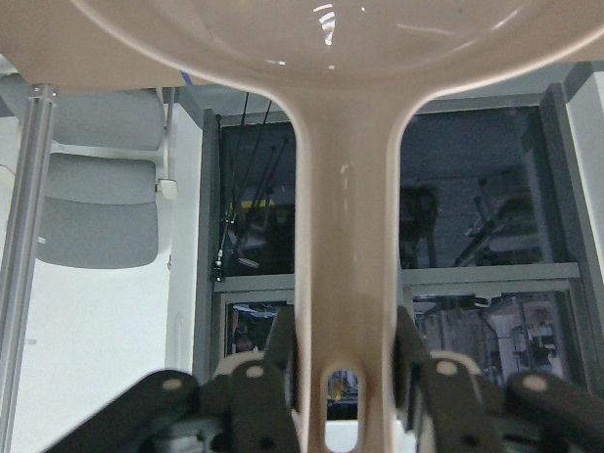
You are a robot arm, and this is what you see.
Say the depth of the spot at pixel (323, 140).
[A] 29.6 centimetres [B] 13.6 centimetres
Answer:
B
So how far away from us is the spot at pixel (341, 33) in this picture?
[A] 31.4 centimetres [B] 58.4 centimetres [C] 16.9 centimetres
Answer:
C
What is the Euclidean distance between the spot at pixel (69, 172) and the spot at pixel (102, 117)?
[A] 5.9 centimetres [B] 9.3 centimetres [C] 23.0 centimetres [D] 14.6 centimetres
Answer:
C
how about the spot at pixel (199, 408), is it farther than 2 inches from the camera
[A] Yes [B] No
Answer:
A
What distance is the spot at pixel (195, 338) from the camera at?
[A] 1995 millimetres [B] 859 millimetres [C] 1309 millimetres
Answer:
A
